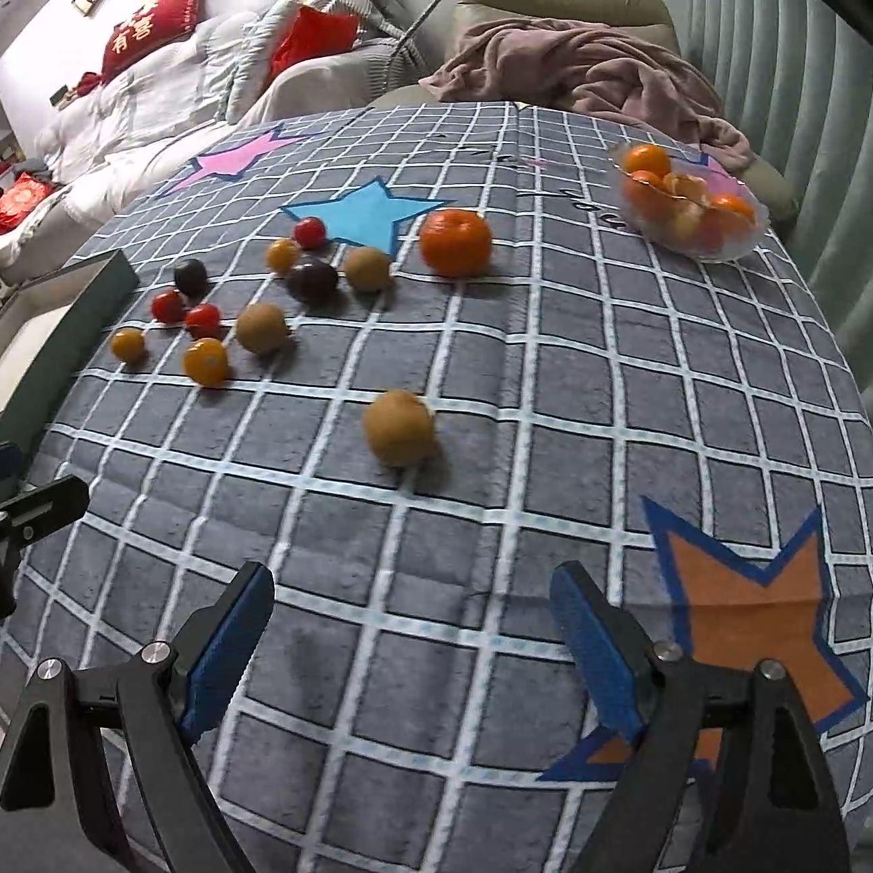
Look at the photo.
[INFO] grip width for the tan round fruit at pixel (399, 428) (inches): 0.9
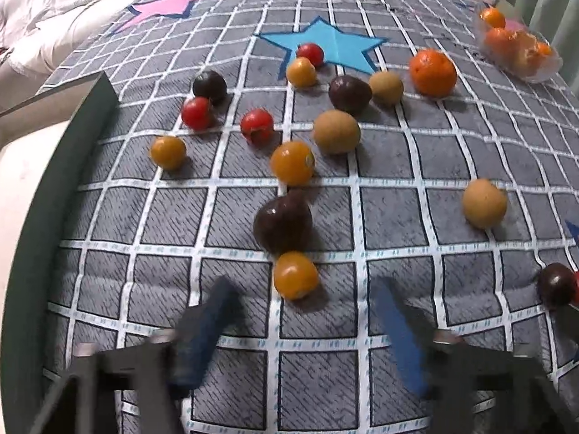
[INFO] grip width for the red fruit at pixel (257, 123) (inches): 0.7
